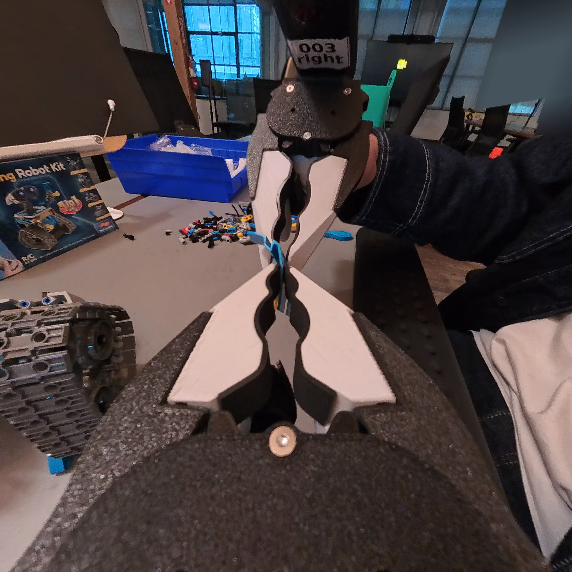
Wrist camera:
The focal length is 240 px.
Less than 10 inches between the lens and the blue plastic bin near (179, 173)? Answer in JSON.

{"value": false}

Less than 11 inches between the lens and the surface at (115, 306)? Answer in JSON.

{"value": true}

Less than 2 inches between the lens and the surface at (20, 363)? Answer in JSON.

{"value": false}

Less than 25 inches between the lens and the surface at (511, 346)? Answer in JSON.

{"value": true}

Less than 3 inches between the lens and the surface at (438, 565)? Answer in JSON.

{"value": true}

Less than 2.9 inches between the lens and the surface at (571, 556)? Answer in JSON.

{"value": false}

